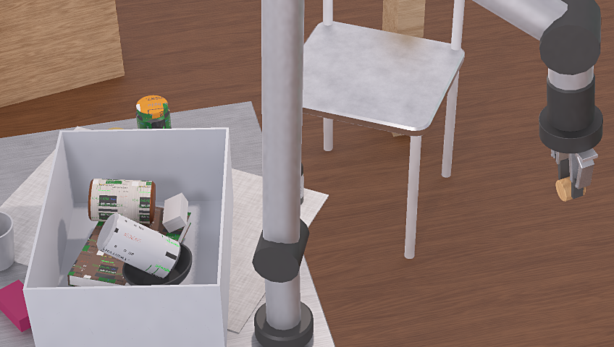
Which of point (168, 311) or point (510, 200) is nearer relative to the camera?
point (168, 311)

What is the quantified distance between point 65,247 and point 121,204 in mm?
167

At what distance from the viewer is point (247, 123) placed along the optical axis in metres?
2.476

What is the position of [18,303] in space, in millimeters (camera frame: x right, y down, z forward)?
(-482, 218, 2050)

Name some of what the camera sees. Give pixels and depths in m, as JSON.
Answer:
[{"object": "can", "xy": [138, 246], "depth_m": 1.957}]

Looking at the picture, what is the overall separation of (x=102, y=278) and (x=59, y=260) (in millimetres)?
143

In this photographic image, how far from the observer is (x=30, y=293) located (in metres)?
1.876

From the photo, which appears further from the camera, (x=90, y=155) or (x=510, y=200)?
(x=510, y=200)

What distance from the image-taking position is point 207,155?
2.215m

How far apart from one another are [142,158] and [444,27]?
2.326m

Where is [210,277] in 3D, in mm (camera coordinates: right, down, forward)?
(-167, 181, 2124)

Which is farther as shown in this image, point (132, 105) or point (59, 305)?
point (132, 105)

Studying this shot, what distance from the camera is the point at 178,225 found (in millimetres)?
2119

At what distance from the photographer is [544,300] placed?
10.834 ft

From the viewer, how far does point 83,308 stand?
189.7 centimetres

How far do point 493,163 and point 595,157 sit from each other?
2.144 meters

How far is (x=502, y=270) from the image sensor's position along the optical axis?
339.3cm

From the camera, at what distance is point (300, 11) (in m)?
1.616
